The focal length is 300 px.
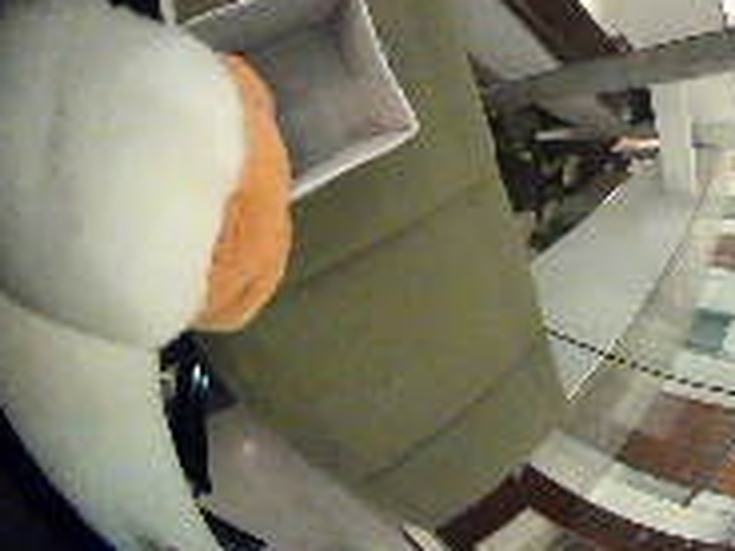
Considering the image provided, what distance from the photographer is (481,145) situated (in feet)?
2.008

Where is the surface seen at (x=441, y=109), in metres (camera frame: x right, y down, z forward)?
(0.141, -0.337, 0.550)

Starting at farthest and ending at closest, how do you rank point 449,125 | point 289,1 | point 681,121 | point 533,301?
point 681,121 > point 533,301 > point 449,125 > point 289,1

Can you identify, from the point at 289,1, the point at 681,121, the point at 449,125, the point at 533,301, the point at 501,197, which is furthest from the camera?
the point at 681,121

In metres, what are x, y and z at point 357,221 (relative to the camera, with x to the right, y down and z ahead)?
(-0.020, -0.098, 0.582)

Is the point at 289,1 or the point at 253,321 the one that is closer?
the point at 289,1

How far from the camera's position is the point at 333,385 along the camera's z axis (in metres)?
0.677

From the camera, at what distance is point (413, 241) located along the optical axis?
63.8cm

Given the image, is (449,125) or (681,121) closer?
(449,125)

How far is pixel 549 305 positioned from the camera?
9.898 feet

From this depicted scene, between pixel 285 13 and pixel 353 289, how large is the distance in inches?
19.27

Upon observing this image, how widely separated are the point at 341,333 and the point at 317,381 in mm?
117

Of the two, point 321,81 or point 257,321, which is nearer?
point 321,81

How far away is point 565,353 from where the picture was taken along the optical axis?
2.409 m

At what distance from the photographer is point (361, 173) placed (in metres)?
0.551

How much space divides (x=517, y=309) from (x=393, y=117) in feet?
2.143

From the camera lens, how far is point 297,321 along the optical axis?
0.616 meters

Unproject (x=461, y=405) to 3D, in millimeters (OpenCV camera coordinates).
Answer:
(228, 375, 846)

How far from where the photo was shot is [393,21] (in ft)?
1.485

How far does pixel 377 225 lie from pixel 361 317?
190mm

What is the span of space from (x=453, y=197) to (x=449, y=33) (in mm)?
374

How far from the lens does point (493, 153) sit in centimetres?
62.9

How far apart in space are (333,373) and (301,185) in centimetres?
41.7
